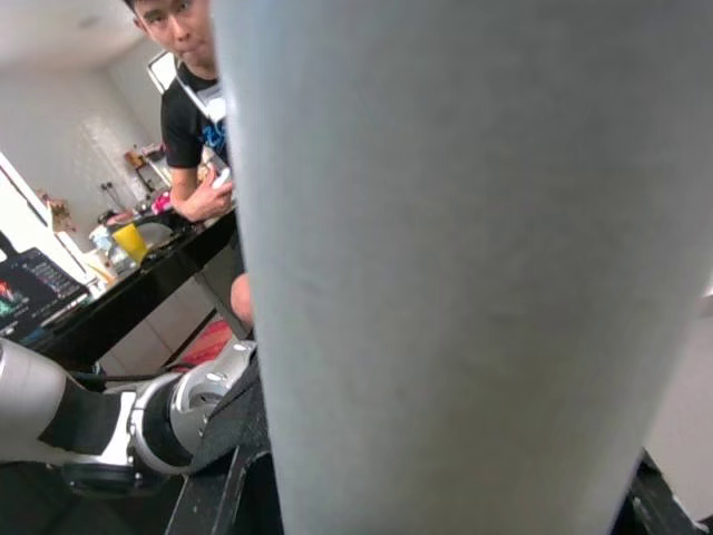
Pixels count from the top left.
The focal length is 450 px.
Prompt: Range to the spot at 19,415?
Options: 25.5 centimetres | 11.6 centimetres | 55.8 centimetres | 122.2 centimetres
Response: 25.5 centimetres

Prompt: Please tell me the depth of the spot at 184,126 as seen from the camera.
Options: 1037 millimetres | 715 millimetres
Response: 1037 millimetres

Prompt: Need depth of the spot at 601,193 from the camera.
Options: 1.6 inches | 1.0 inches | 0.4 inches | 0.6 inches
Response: 1.6 inches

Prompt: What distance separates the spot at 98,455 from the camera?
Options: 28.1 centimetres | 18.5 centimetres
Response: 28.1 centimetres

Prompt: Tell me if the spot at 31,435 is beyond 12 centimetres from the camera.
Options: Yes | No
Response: Yes

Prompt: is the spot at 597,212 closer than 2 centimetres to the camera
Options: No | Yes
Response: No

